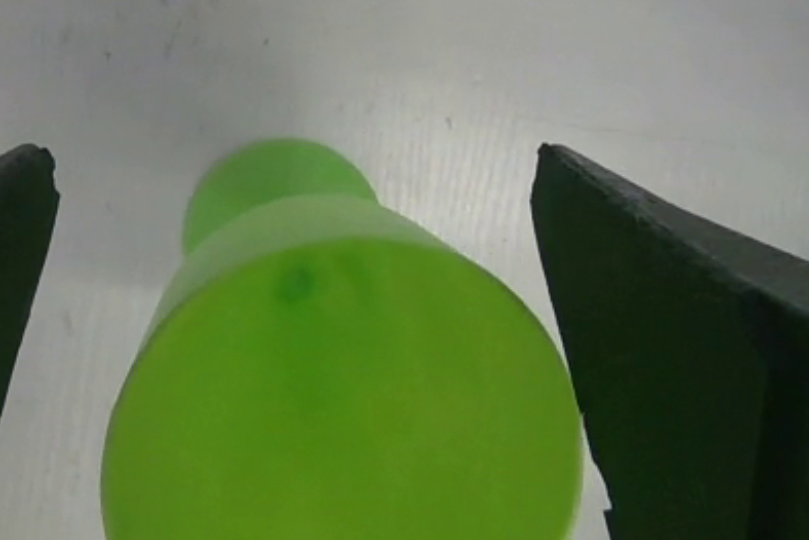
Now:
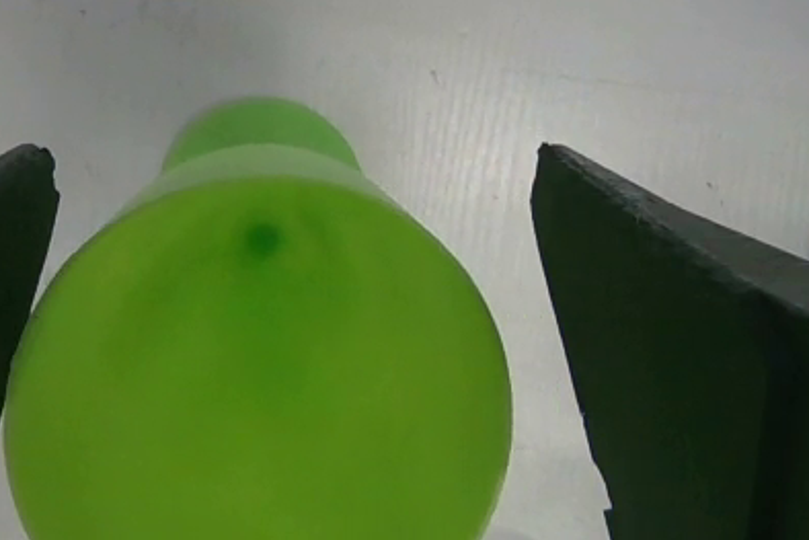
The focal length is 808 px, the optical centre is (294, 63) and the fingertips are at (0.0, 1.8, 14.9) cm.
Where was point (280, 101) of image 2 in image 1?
[305, 144]
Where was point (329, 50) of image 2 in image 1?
[349, 97]
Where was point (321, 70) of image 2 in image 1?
[341, 117]
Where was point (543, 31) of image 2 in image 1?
[552, 81]
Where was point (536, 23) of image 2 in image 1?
[546, 73]
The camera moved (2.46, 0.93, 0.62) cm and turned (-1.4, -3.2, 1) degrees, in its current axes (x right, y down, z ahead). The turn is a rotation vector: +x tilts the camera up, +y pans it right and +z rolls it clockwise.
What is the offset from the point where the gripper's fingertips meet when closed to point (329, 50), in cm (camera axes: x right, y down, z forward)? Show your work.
In image 1: (349, 97)
Lens distortion: small
Without the rotation = (349, 97) rotated by (1.4, 3.2, -1) degrees = (395, 76)
Shift in x = 395 - 329 = 66 px
Pixels from centre = 395 - 294 = 101 px
Depth = (focal length · move right - pixels from centre · move ahead) / shift = (808 · 2.46 - 101 · 0.62) / 66 = (1987.68 - 62.62) / 66 = 1925.06 / 66 = 29.2 cm
Right of the camera = (x - centre x) · depth / focal length = (329 - 294) · 29.2 / 808 = 1.3 cm
Down from the camera = (y - centre y) · depth / focal length = (50 - 63) · 29.2 / 808 = -0.5 cm
From the fingertips = (right, down, depth) - fingertips = (1.3, -0.5, 29.2) - (0.0, 1.8, 14.9) = (1.3, -2.3, 14.3) cm
Between the fingers? no
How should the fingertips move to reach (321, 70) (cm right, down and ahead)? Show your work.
In image 1: (341, 117)
Lens distortion: small
Without the rotation = (341, 117) rotated by (1.4, 3.2, -1) degrees = (387, 96)
Shift in x = 387 - 321 = 66 px
Pixels from centre = 387 - 294 = 93 px
Depth = (focal length · move right - pixels from centre · move ahead) / shift = (808 · 2.46 - 93 · 0.62) / 66 = (1987.68 - 57.66) / 66 = 1930.02 / 66 = 29.2 cm
Right of the camera = (x - centre x) · depth / focal length = (321 - 294) · 29.2 / 808 = 1.0 cm
Down from the camera = (y - centre y) · depth / focal length = (70 - 63) · 29.2 / 808 = 0.3 cm
From the fingertips = (right, down, depth) - fingertips = (1.0, 0.3, 29.2) - (0.0, 1.8, 14.9) = (1.0, -1.5, 14.3) cm
Between the fingers? no
